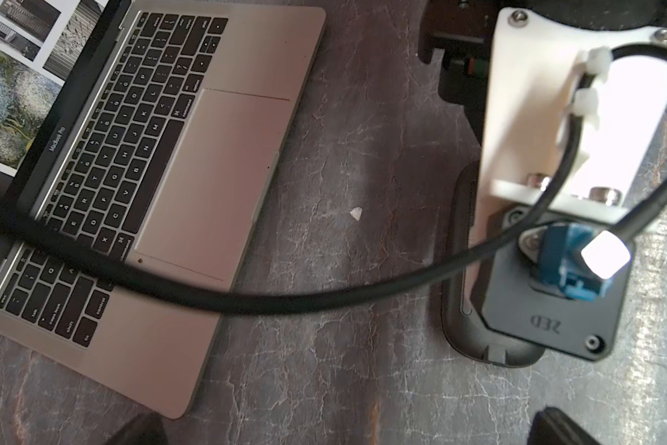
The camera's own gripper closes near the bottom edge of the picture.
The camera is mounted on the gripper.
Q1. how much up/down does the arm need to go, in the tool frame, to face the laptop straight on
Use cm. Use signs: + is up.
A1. 0.9

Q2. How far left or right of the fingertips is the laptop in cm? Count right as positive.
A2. -21.2

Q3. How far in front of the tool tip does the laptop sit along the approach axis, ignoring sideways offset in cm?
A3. 28.2

